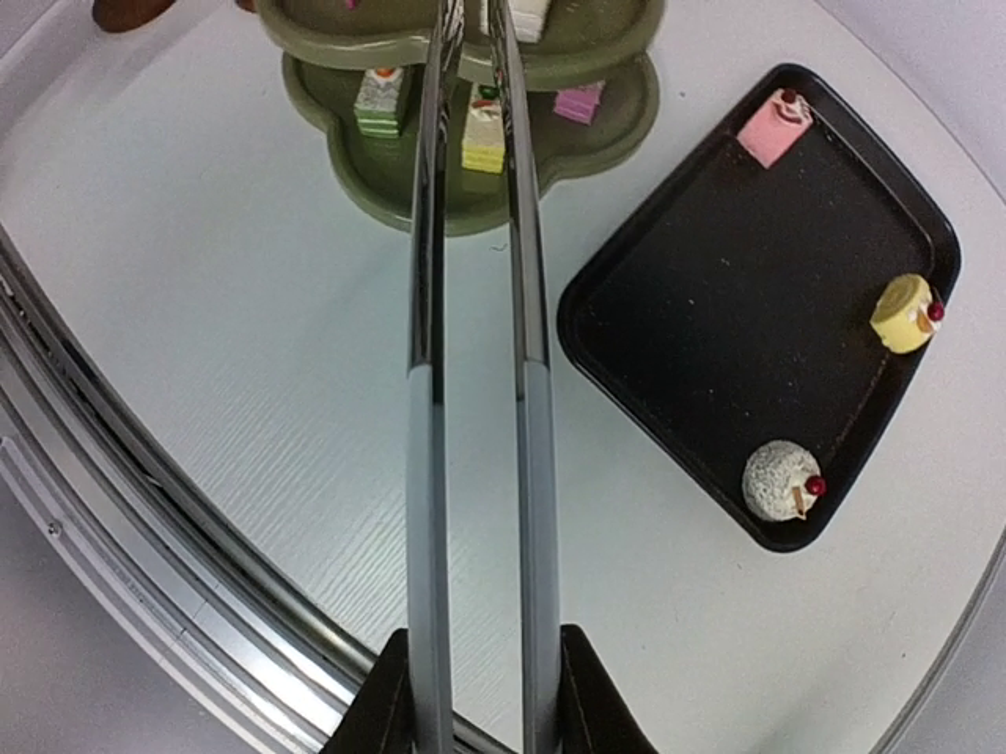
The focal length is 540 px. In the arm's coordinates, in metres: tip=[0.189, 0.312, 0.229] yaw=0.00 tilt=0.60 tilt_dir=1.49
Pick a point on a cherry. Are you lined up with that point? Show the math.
Cherry: at (815, 486)
Where the gripper would land if it went straight down: (470, 516)
Error right in the picture ≈ 0.217 m
Error up in the picture ≈ 0.008 m
Picture right, in the arm's axes = (cos(yaw), sin(yaw)) = (cos(0.00), sin(0.00)) = (1.000, 0.000)
Picture up, in the arm's axes = (-sin(yaw), cos(yaw)) = (0.000, 1.000)
Move = error right * picture right + error up * picture up = 0.217 * (1.000, 0.000) + 0.008 * (0.000, 1.000) = (0.217, 0.008) m
New position = tip + move = (0.189, 0.312) + (0.217, 0.008) = (0.406, 0.320) m
Distance to move = sqrt(0.217^2 + 0.008^2) = 0.217 m
Lined up (within 0.02 m)? 0.217 >= 0.02, so no
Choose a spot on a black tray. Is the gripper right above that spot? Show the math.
Black tray: at (717, 318)
Where the gripper would land if it went straight down: (470, 516)
Error right in the picture ≈ 0.170 m
Error up in the picture ≈ 0.124 m
Picture right, in the arm's axes = (cos(yaw), sin(yaw)) = (cos(0.00), sin(0.00)) = (1.000, 0.000)
Picture up, in the arm's axes = (-sin(yaw), cos(yaw)) = (0.000, 1.000)
Move = error right * picture right + error up * picture up = 0.170 * (1.000, 0.000) + 0.124 * (0.000, 1.000) = (0.170, 0.124) m
New position = tip + move = (0.189, 0.312) + (0.170, 0.124) = (0.359, 0.436) m
Distance to move = sqrt(0.170^2 + 0.124^2) = 0.210 m
Lined up (within 0.02 m)? 0.210 >= 0.02, so no
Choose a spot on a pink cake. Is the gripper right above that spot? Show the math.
Pink cake: at (783, 118)
Where the gripper would land if it went straight down: (470, 516)
Error right in the picture ≈ 0.220 m
Error up in the picture ≈ 0.258 m
Picture right, in the arm's axes = (cos(yaw), sin(yaw)) = (cos(0.00), sin(0.00)) = (1.000, 0.000)
Picture up, in the arm's axes = (-sin(yaw), cos(yaw)) = (0.000, 1.000)
Move = error right * picture right + error up * picture up = 0.220 * (1.000, 0.000) + 0.258 * (0.000, 1.000) = (0.220, 0.258) m
New position = tip + move = (0.189, 0.312) + (0.220, 0.258) = (0.409, 0.570) m
Distance to move = sqrt(0.220^2 + 0.258^2) = 0.339 m
Lined up (within 0.02 m)? 0.339 >= 0.02, so no
